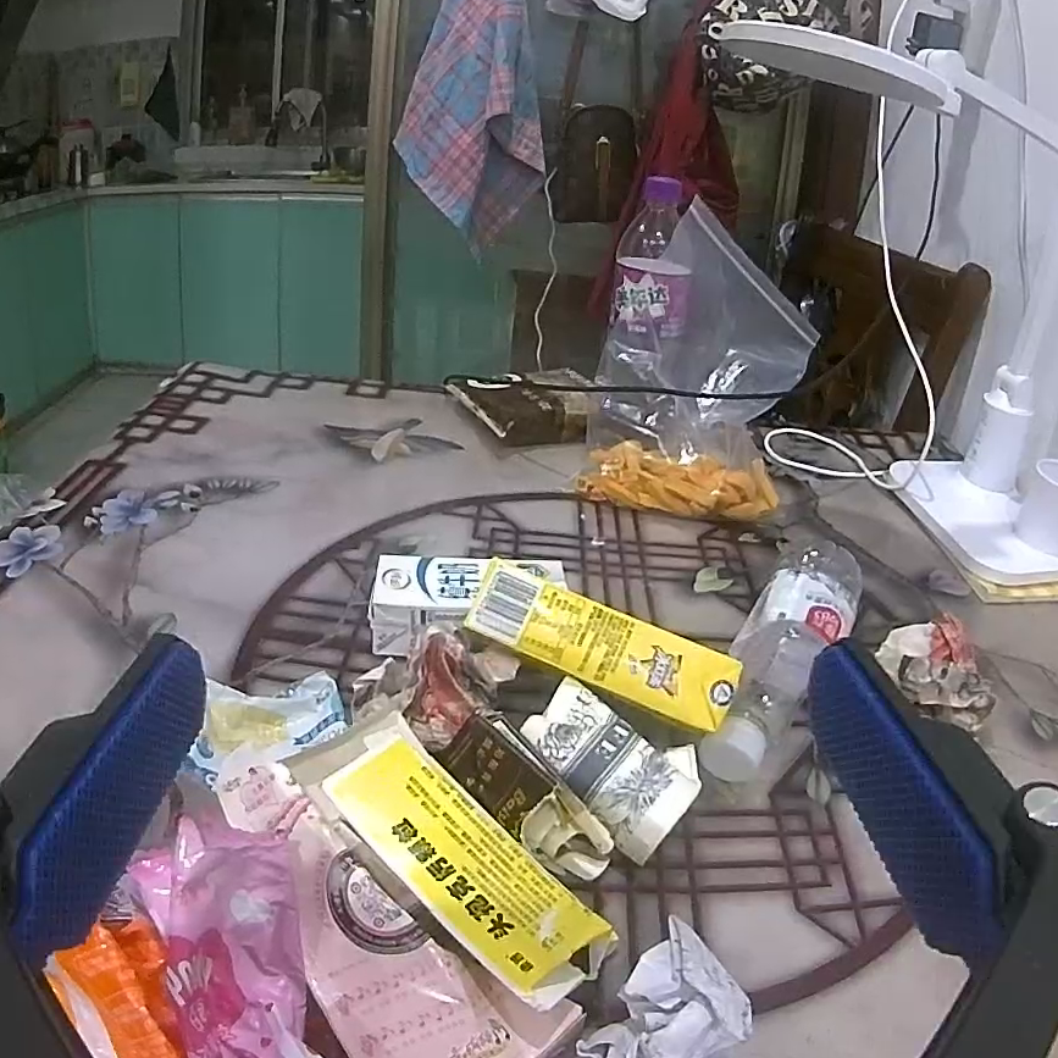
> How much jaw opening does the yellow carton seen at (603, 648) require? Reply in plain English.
1.4 inches wide.
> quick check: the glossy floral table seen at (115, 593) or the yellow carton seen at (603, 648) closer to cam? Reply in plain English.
The yellow carton is closer.
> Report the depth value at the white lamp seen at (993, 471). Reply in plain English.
The white lamp seen at (993, 471) sits about 23.7 inches away.
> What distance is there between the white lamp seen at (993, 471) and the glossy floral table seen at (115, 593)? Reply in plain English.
About 29.0 inches.
